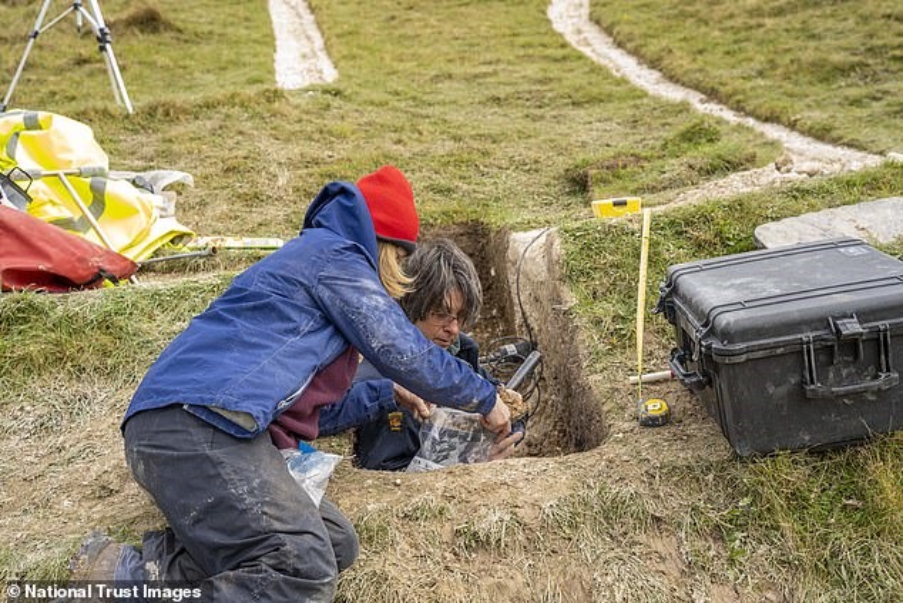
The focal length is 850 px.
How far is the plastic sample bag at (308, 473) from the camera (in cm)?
334.2
